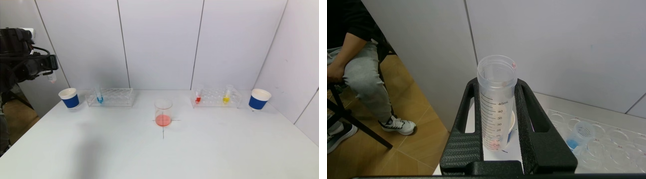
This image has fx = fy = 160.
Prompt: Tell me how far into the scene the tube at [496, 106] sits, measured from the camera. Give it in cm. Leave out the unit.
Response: 12.8

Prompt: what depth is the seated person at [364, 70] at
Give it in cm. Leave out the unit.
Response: 98.9

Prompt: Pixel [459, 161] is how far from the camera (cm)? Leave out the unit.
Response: 6.7

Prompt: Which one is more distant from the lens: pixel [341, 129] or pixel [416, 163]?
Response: pixel [341, 129]

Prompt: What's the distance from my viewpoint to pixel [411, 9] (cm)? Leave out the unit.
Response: 46.8

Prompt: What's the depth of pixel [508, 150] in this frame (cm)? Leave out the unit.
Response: 38.9

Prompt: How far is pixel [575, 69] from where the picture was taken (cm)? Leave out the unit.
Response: 37.4

